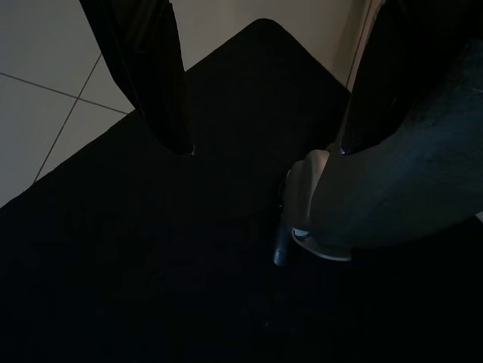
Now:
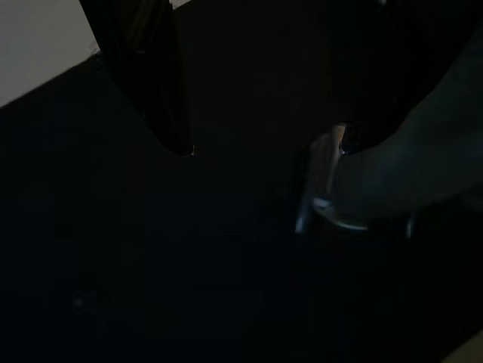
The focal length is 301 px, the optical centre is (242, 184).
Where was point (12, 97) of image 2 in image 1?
out of view
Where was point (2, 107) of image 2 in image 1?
out of view
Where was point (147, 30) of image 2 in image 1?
on the gripper
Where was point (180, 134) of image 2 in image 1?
on the gripper
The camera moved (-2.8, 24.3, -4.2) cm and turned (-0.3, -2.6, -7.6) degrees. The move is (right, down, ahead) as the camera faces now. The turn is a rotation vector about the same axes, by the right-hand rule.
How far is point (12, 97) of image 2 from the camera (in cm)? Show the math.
Match in image 1: out of view, so can't triangulate
Depth: about 55.0 cm
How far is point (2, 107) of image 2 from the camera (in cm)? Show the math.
Match in image 1: out of view, so can't triangulate
Depth: about 54.5 cm
